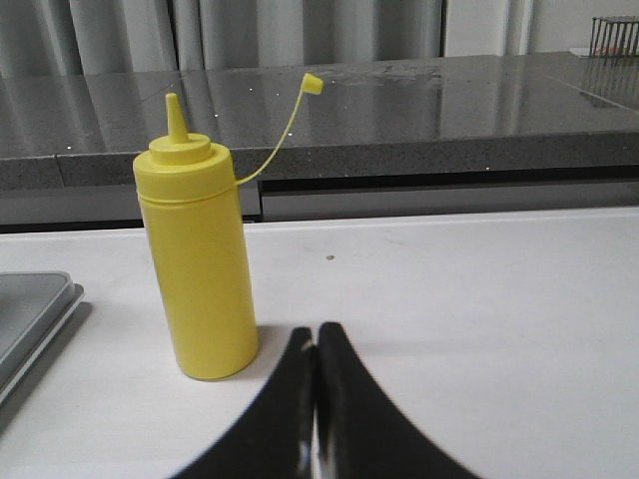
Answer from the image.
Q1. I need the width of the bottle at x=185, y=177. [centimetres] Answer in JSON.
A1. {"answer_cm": 6.0}

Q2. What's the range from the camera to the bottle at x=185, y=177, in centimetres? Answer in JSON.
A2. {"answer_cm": 29.3}

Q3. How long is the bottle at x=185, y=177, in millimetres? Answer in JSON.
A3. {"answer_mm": 201}

